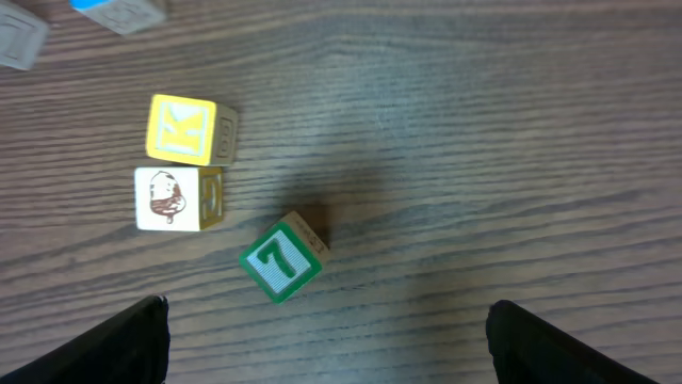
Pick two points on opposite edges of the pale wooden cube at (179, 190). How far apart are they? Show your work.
Actual span ≈ 2.9 cm
Opposite edges: (179, 168), (179, 230)
Span in pixels = 230 - 168 = 62 px
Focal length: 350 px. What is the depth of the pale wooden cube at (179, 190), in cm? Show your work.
Depth = focal length · actual span / span in pixels = 350 · 2.9 / 62 = 16.4 cm
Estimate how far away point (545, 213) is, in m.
0.177
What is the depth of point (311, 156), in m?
0.183
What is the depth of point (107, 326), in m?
0.071
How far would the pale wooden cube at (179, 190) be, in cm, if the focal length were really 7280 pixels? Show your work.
Depth = focal length · actual span / span in pixels = 7280 · 2.9 / 62 = 340.5 cm
